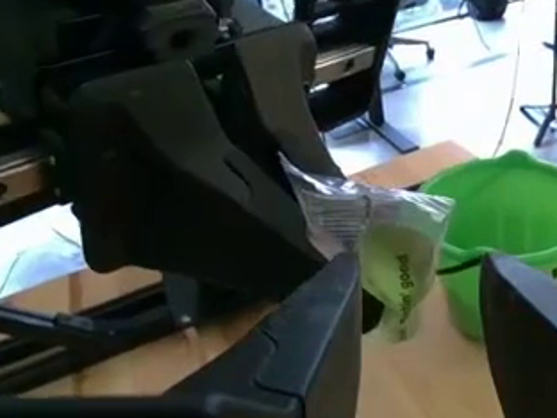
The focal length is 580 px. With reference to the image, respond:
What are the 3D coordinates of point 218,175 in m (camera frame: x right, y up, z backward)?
(-0.013, 0.008, -0.139)

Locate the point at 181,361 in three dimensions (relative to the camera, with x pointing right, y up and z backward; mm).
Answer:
(-96, -155, -625)

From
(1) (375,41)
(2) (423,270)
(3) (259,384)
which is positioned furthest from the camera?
(1) (375,41)

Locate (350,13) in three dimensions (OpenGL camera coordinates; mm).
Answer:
(26, 71, -205)

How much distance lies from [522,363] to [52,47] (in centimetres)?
13.2

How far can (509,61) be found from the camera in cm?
324.3

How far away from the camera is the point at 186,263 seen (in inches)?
6.29

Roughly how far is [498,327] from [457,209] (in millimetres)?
520

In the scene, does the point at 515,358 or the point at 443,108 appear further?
the point at 443,108

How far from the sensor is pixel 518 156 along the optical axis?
55.1cm

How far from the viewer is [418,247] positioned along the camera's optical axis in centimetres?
12.8

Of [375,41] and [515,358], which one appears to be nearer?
[515,358]

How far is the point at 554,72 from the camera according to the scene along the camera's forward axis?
8.868 feet

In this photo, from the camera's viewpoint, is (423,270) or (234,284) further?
(234,284)

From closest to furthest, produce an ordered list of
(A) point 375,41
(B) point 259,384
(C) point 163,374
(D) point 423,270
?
(B) point 259,384 → (D) point 423,270 → (A) point 375,41 → (C) point 163,374

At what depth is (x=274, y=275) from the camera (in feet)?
0.47

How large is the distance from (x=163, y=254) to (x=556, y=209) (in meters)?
0.48

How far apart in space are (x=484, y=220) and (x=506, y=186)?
0.140 feet

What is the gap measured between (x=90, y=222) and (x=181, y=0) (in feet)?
0.22

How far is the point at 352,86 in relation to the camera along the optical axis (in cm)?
23.3

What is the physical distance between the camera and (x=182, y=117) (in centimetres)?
14.1

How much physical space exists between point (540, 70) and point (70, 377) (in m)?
3.10

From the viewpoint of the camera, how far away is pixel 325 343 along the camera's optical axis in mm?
70
